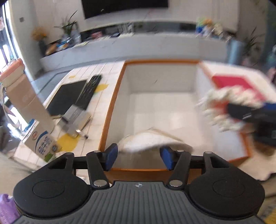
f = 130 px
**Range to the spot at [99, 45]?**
I'd estimate 149.5 centimeters.

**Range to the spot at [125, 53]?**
I'd estimate 157.7 centimeters.

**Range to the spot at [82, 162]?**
I'd estimate 8.6 centimeters.

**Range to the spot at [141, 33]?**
I'd estimate 145.3 centimeters.

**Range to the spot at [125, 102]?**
I'd estimate 30.0 centimeters.

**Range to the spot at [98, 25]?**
I'd estimate 146.9 centimeters.

